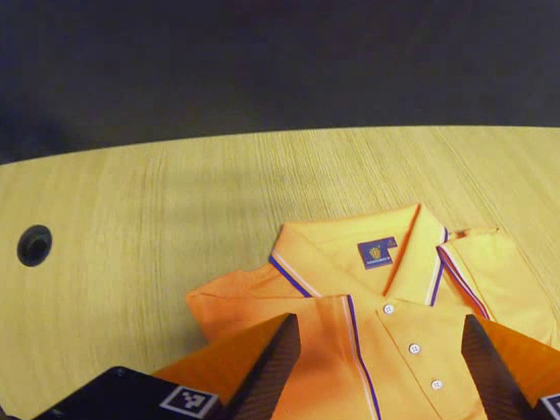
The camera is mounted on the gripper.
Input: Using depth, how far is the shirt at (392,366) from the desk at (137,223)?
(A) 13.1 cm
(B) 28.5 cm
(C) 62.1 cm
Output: B
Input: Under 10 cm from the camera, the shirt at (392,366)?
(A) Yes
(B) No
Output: B
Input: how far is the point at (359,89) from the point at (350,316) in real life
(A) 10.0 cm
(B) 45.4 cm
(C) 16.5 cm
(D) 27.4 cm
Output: D
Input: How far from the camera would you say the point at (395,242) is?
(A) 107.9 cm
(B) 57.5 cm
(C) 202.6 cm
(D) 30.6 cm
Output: D
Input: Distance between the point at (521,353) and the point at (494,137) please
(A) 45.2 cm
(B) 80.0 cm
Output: A
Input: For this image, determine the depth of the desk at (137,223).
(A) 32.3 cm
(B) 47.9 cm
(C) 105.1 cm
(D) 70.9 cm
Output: A
